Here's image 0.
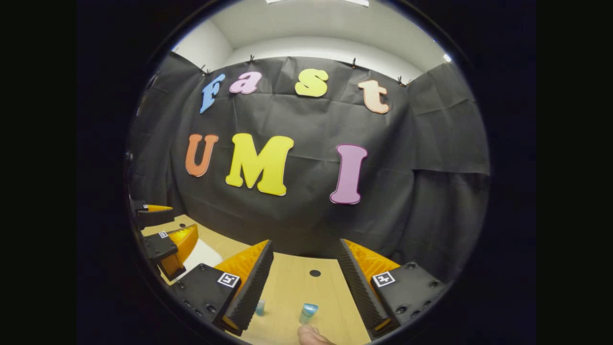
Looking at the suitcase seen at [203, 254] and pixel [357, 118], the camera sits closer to the suitcase seen at [203, 254].
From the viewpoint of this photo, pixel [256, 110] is seventy-four centimetres away.
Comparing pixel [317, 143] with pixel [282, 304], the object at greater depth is pixel [317, 143].
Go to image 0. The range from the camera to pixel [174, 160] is eighty-six centimetres.
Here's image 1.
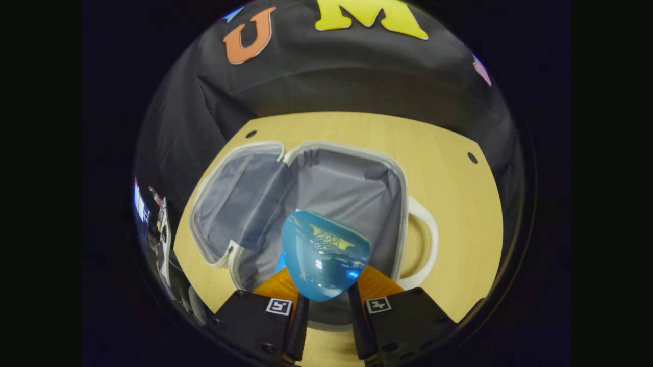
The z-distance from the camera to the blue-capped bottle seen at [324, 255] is eight centimetres.
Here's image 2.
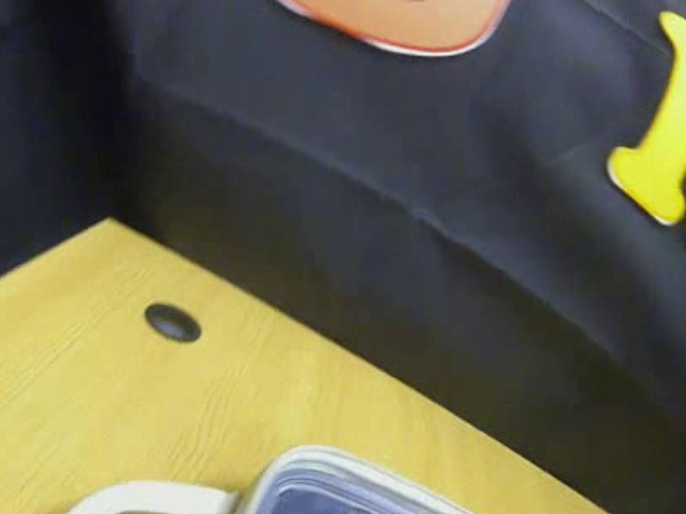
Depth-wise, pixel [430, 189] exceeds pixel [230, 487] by twenty-two centimetres.
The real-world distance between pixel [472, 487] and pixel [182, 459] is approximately thirty centimetres.
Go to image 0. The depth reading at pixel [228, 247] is seventy-four centimetres.
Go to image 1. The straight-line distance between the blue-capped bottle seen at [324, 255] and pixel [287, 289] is four centimetres.
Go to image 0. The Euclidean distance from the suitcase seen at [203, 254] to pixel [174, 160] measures eighty-one centimetres.
